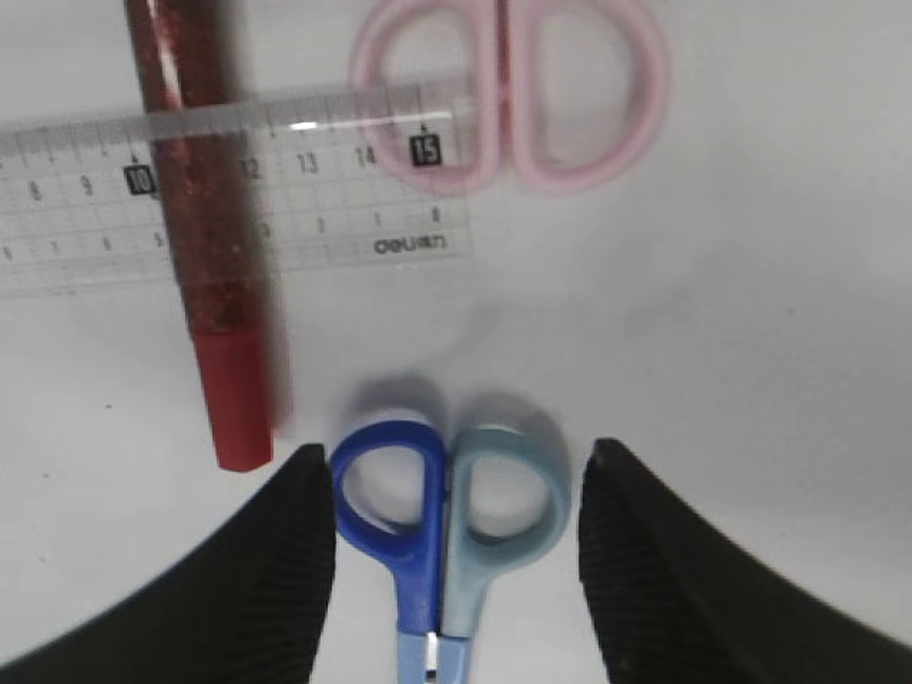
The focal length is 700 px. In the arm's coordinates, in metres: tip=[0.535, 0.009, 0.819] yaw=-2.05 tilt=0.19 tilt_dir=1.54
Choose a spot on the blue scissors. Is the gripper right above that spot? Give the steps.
Blue scissors: pixel (445, 505)
Where the gripper would land: (472, 376)
Error right in the image ≈ -0.004 m
Error up in the image ≈ -0.030 m
Image right, in the arm's axes = (cos(yaw), sin(yaw)) = (cos(-2.05), sin(-2.05)) = (-0.461, -0.887)
Image up, in the arm's axes = (-sin(yaw), cos(yaw)) = (0.887, -0.461)
Move = error right × image right + error up × image up = -0.004 × (-0.461, -0.887) + (-0.030) × (0.887, -0.461) = (-0.025, 0.017) m
New position = tip + move = (0.535, 0.009) + (-0.025, 0.017) = (0.510, 0.026) m
Distance to move = √((-0.025)² + 0.017²) = 0.030 m
Lined up (within 0.02 m)? 0.030 ≥ 0.02, so no
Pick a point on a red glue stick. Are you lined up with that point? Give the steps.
Red glue stick: pixel (207, 242)
Where the gripper would land: (472, 376)
Error right in the image ≈ -0.047 m
Error up in the image ≈ 0.031 m
Image right, in the arm's axes = (cos(yaw), sin(yaw)) = (cos(-2.05), sin(-2.05)) = (-0.461, -0.887)
Image up, in the arm's axes = (-sin(yaw), cos(yaw)) = (0.887, -0.461)
Move = error right × image right + error up × image up = -0.047 × (-0.461, -0.887) + 0.031 × (0.887, -0.461) = (0.049, 0.027) m
New position = tip + move = (0.535, 0.009) + (0.049, 0.027) = (0.584, 0.036) m
Distance to move = √(0.049² + 0.027²) = 0.056 m
Lined up (within 0.02 m)? 0.056 ≥ 0.02, so no
